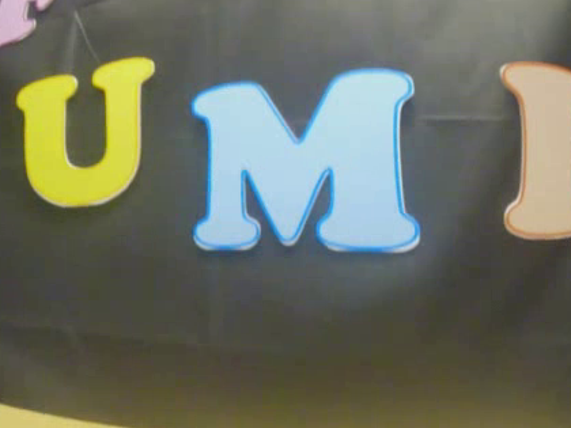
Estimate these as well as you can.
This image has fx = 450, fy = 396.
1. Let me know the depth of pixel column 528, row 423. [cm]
About 60.4cm.
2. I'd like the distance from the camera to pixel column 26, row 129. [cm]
About 81.5cm.
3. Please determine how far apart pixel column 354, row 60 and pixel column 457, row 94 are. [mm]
About 161mm.
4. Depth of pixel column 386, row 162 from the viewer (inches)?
About 24.9in.
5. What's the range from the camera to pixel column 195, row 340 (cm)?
About 71.3cm.
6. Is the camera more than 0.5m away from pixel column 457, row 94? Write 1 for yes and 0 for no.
1
